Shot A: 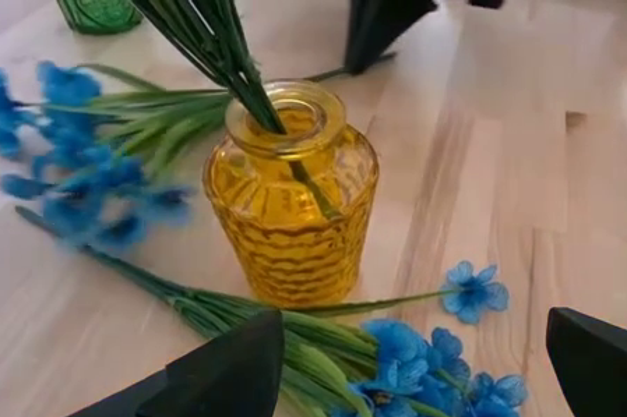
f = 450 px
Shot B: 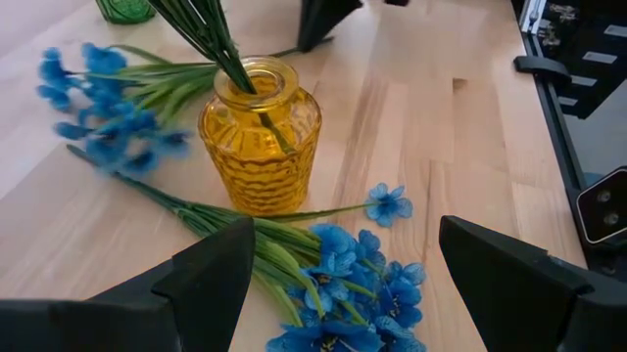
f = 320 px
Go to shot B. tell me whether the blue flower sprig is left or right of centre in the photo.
left
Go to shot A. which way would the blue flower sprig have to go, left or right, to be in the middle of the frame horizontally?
right
